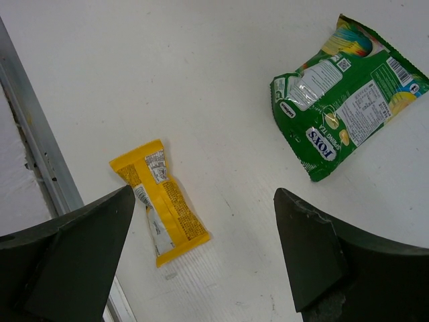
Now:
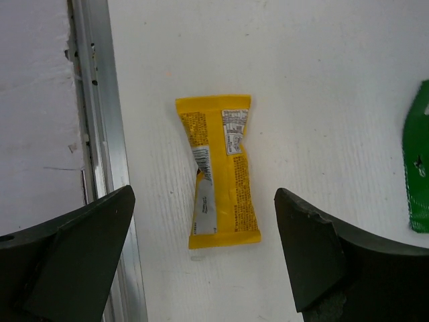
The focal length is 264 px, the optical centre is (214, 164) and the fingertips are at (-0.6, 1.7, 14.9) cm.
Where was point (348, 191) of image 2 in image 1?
[259, 175]
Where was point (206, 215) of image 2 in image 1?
[161, 235]
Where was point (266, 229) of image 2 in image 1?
[211, 229]
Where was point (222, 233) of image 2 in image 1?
[179, 245]
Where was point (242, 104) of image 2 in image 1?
[157, 147]
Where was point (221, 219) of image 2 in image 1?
[172, 233]
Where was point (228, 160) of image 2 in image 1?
[159, 187]
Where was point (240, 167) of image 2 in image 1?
[171, 189]
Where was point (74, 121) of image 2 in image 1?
[44, 210]
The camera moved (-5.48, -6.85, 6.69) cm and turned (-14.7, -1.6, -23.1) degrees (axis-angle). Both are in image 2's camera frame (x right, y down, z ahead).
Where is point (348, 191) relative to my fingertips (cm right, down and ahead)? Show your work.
In image 1: (259, 175)
Lens distortion: small
Without the rotation = (259, 175) rotated by (14.7, 1.6, 23.1) degrees = (273, 127)
Shift in x = 273 - 348 = -75 px
Pixels from centre = 273 - 214 = 59 px
Depth = (focal length * move right - pixels from centre * move ahead) / shift = (264 * (-5.48) - 59 * 6.69) / (-75) = (-1446.72 - 394.71) / (-75) = -1841.43 / (-75) = 24.6 cm
Right of the camera ~ 12.7 cm
Down from the camera ~ 2.5 cm
From the fingertips = (right, down, depth) - fingertips = (12.7, 2.5, 24.6) - (-0.6, 1.7, 14.9) = (13.3, 0.8, 9.7) cm
Would the fingertips close on that exact spot? no
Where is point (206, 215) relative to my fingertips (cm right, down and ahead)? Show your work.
In image 1: (161, 235)
Lens distortion: small
Without the rotation = (161, 235) rotated by (14.7, 1.6, 23.1) degrees = (160, 143)
Shift in y = 143 - 215 = -72 px
Pixels from centre = 143 - 164 = -21 px
Depth = (focal length * move down - pixels from centre * move ahead) / shift = (264 * (-6.85) - (-21) * 6.69) / (-72) = (-1808.4 - (-140.49)) / (-72) = -1667.91 / (-72) = 23.2 cm
Right of the camera = (x - centre x) * depth / focal length = (206 - 214) * 23.2 / 264 = -0.7 cm
Down from the camera = (y - centre y) * depth / focal length = (215 - 164) * 23.2 / 264 = 4.5 cm
From the fingertips = (right, down, depth) - fingertips = (-0.7, 4.5, 23.2) - (-0.6, 1.7, 14.9) = (-0.1, 2.8, 8.3) cm
Would the fingertips close on that exact spot? no
